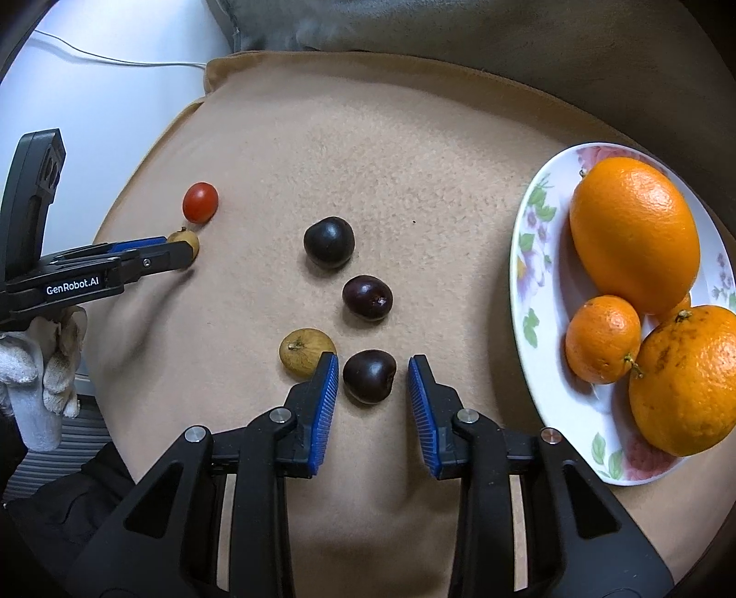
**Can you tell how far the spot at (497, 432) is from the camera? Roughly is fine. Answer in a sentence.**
It's 67 millimeters away.

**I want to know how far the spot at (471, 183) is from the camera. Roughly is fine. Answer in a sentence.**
That's 149 millimeters.

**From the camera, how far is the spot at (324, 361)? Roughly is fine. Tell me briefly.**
About 112 millimeters.

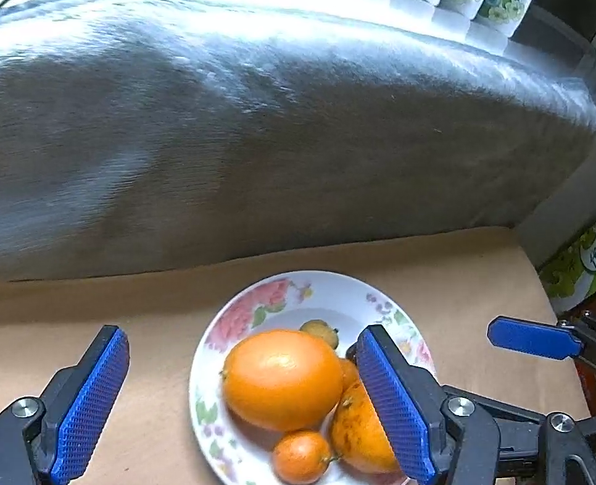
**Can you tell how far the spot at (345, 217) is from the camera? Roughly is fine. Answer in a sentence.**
It's 291 millimeters away.

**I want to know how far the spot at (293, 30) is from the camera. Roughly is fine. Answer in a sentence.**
That's 168 millimeters.

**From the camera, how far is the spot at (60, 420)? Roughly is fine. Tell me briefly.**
About 63 millimeters.

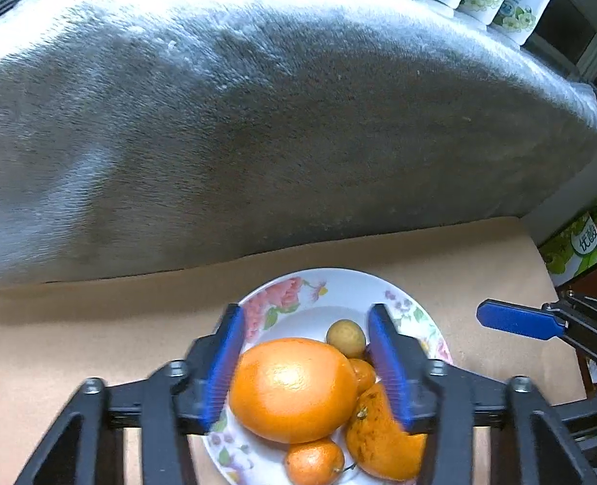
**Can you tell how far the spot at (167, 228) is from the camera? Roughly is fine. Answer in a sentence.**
It's 149 millimeters away.

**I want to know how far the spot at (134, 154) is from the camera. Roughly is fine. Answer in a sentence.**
That's 105 millimeters.

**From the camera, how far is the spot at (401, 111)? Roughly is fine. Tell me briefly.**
About 133 millimeters.

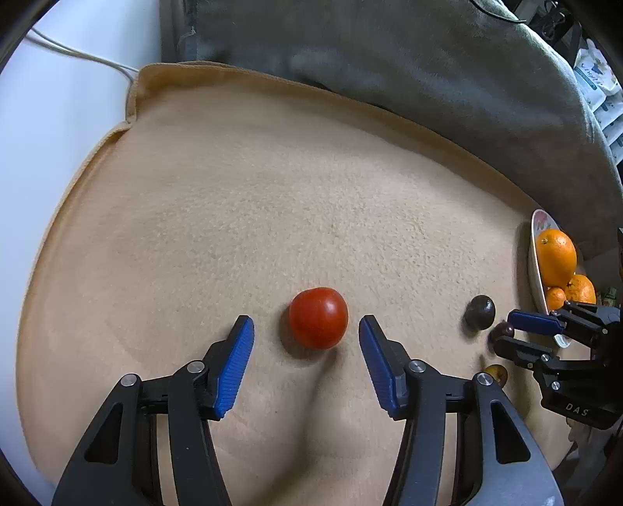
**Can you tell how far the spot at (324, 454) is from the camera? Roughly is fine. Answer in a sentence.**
It's 105 millimeters away.

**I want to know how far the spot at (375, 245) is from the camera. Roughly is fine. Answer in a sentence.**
That's 159 millimeters.

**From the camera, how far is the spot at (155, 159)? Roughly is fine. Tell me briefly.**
About 149 millimeters.

